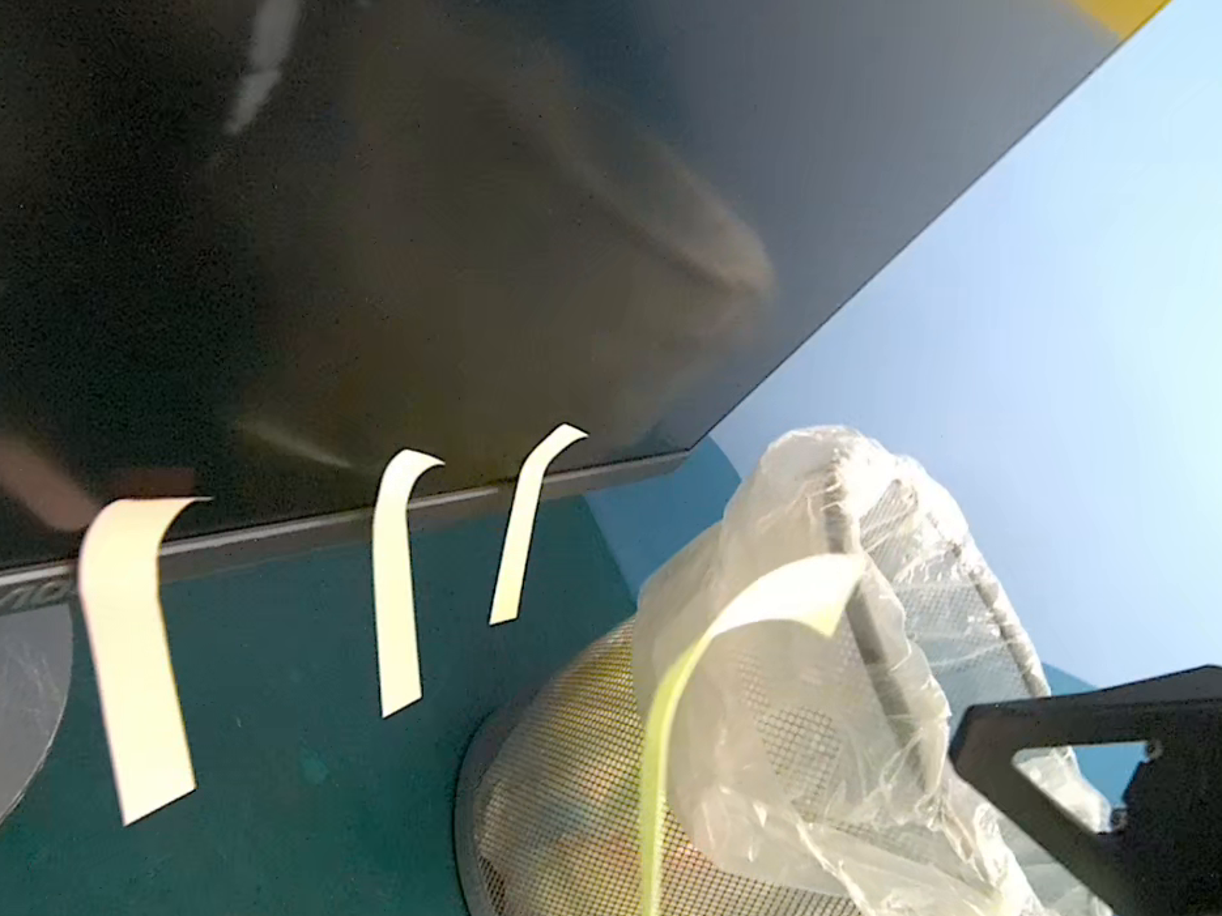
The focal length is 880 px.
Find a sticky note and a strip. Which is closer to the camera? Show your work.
Sticky note: at (391, 536), depth ≈ 24.9 cm
Strip: at (120, 546), depth ≈ 18.0 cm
Depths: 18.0 < 24.9
Answer: strip
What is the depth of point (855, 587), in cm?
33.7
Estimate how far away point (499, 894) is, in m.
0.450
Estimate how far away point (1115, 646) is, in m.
0.632
